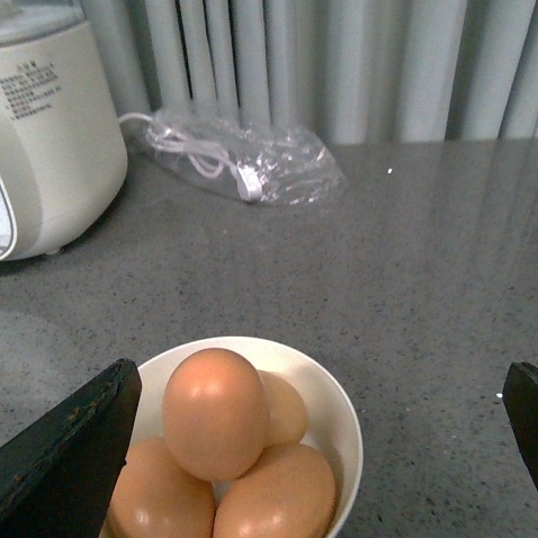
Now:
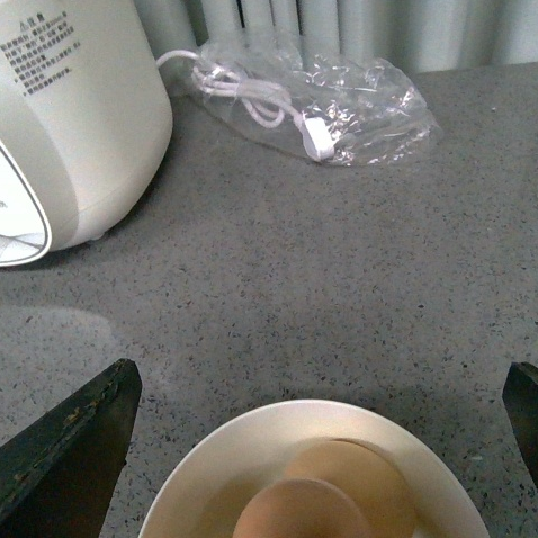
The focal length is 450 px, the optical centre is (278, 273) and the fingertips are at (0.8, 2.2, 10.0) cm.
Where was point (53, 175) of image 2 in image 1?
[26, 186]
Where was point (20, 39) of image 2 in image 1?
[16, 78]
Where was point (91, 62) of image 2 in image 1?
[68, 103]
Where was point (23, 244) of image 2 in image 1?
out of view
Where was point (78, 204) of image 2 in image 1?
[43, 214]
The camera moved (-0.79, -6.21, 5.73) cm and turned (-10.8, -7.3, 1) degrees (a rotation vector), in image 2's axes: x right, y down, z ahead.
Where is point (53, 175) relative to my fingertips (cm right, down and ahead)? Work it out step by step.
In image 1: (26, 186)
Lens distortion: small
Without the rotation = (26, 186) rotated by (10.8, 7.3, -1) degrees = (84, 106)
Disparity in y = 106 - 175 = -69 px
Pixels from centre = 106 - 273 = -167 px
Depth = (focal length * move down - pixels from centre * move ahead) / disparity = (450 * (-6.21) - (-167) * 5.73) / (-69) = (-2794.5 - (-956.91)) / (-69) = -1837.59 / (-69) = 26.6 cm
Right of the camera: about -13.5 cm
Down from the camera: about -5.9 cm
Offset = (right, down, depth) - fingertips = (-13.5, -5.9, 26.6) - (0.8, 2.2, 10.0) = (-14.3, -8.1, 16.6) cm
If I closed now, would that point be between the fingertips? no
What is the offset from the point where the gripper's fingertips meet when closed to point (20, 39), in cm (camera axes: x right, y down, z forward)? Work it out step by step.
In image 1: (16, 78)
Lens distortion: small
Without the rotation = (16, 78) rotated by (10.8, 7.3, -1) degrees = (62, -11)
Disparity in y = -11 - 39 = -50 px
Pixels from centre = -11 - 273 = -284 px
Depth = (focal length * move down - pixels from centre * move ahead) / disparity = (450 * (-6.21) - (-284) * 5.73) / (-50) = (-2794.5 - (-1627.32)) / (-50) = -1167.18 / (-50) = 23.3 cm
Right of the camera: about -13.6 cm
Down from the camera: about -12.3 cm
Offset = (right, down, depth) - fingertips = (-13.6, -12.3, 23.3) - (0.8, 2.2, 10.0) = (-14.4, -14.5, 13.3) cm
If I closed now, would that point be between the fingertips? no
